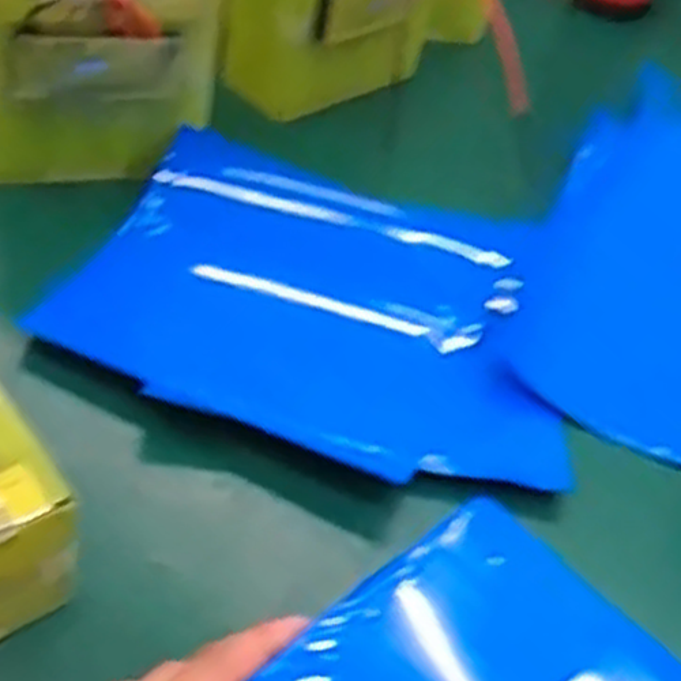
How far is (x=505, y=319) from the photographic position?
62.9 centimetres

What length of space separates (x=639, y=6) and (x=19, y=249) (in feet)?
2.044

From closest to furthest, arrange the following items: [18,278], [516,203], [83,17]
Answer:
[83,17] < [18,278] < [516,203]

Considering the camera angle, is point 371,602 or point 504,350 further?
point 504,350

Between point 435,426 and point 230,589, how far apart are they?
0.138 metres

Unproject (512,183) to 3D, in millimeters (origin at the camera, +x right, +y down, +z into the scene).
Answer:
(120, -111, 748)

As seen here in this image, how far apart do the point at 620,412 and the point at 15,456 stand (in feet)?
1.117

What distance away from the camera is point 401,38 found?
73.6cm

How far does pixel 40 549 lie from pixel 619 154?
43.7 centimetres

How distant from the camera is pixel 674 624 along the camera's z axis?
0.538 metres

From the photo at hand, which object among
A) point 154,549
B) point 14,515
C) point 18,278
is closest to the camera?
point 14,515

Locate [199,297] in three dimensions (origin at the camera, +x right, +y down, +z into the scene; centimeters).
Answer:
(-7.7, -2.3, 57.2)

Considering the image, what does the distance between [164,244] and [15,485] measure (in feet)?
0.687

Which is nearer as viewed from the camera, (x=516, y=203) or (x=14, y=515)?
(x=14, y=515)

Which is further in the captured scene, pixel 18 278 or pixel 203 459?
pixel 18 278

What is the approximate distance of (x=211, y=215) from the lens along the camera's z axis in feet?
2.011

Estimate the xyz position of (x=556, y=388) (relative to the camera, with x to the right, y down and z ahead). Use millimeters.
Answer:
(118, 25, 606)

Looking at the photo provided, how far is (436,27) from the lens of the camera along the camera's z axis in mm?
839

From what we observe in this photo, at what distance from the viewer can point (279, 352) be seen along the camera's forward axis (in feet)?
1.861

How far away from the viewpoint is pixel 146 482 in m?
0.524

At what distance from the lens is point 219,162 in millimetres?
677

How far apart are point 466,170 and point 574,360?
0.187 metres

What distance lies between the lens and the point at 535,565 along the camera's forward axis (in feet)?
1.423
